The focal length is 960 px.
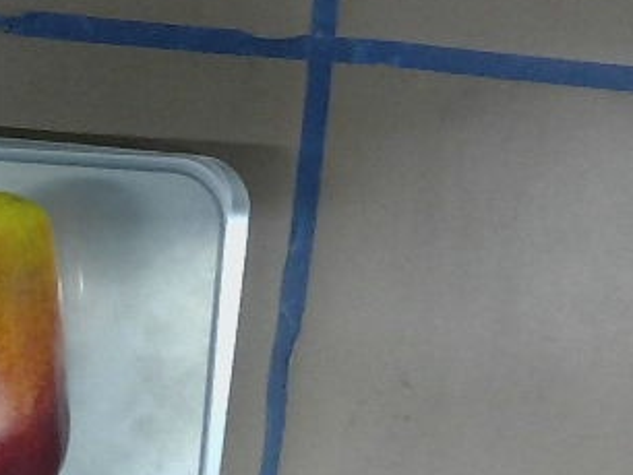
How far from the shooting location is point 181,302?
1.156ft

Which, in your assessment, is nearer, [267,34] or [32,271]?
[32,271]

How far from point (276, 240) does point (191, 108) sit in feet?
0.21

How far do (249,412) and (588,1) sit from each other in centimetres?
21.1

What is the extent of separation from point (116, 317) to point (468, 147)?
154 mm

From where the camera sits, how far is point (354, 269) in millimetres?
393

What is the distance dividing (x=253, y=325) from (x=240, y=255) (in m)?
0.05

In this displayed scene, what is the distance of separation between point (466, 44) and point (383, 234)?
0.08 metres

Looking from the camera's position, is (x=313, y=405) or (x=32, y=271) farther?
(x=313, y=405)

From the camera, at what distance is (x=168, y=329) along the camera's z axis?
0.35 meters

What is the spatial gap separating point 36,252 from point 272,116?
0.12 m

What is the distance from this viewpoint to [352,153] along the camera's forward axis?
38.6 centimetres

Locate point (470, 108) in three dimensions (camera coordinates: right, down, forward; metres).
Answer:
(0.060, -0.051, 0.389)

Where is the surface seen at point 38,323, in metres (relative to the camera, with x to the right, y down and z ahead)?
(-0.089, 0.028, 0.300)

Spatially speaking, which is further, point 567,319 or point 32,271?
point 567,319

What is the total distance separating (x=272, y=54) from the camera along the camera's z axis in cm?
37.8

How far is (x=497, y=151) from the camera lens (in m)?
0.39

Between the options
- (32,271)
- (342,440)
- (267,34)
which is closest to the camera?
(32,271)

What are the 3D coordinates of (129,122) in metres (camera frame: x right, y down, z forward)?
(-0.074, -0.046, 0.376)

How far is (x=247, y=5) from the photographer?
37.4 centimetres

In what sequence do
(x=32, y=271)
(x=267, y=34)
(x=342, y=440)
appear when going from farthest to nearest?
(x=342, y=440) → (x=267, y=34) → (x=32, y=271)

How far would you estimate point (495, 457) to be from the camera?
1.350 ft

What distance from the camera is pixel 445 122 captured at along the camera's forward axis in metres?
0.39
